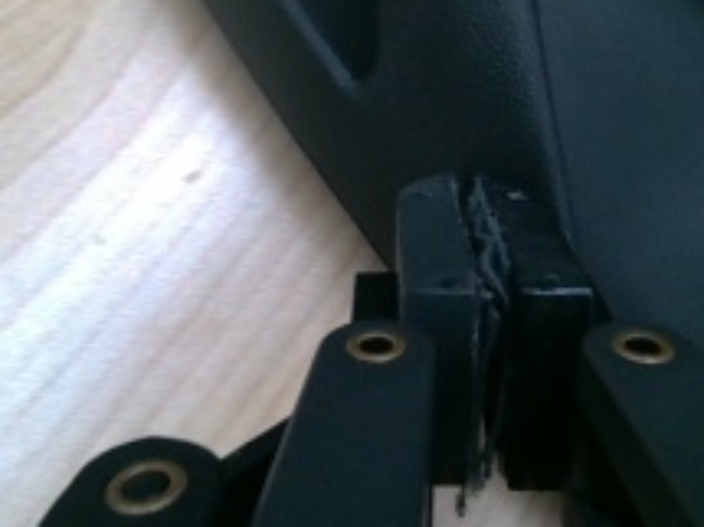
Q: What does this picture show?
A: A dark gripper with brass-coloured rings at its joints is over a pale wood-grain surface, close to a large black object with a textured surface.
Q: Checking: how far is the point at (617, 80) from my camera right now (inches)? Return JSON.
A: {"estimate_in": 6.1}
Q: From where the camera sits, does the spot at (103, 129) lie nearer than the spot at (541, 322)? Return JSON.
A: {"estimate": false}
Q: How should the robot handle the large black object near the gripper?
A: Approach it slowly and grip it gently to avoid scuffing its surface.
